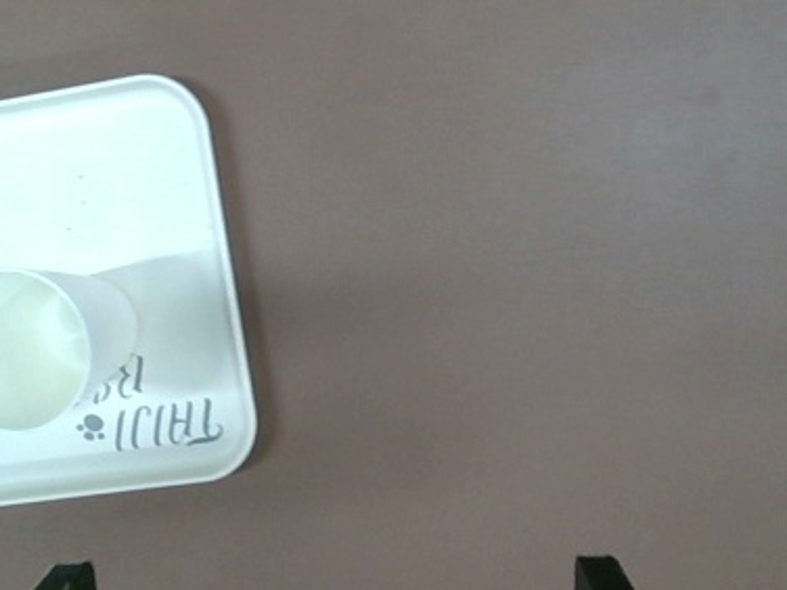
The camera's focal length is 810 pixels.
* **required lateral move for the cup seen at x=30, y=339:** left
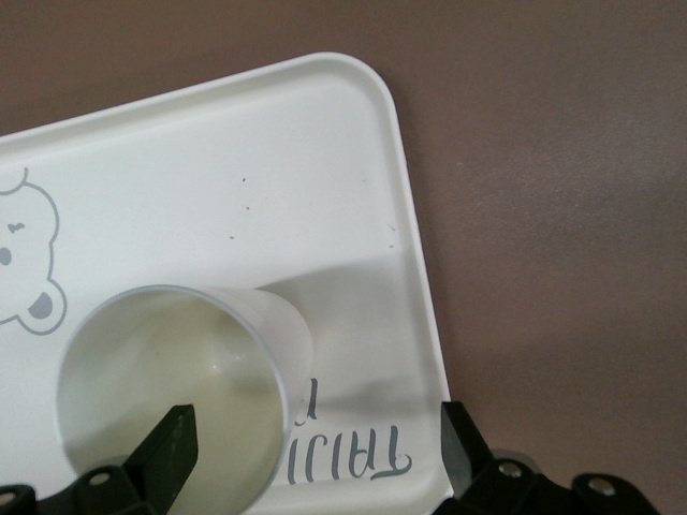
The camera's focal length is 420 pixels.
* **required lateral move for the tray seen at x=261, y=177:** left
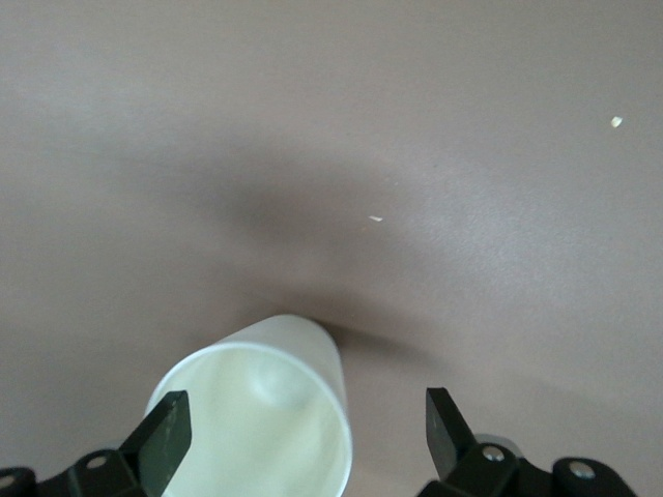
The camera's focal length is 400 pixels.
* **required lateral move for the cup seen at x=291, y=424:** left
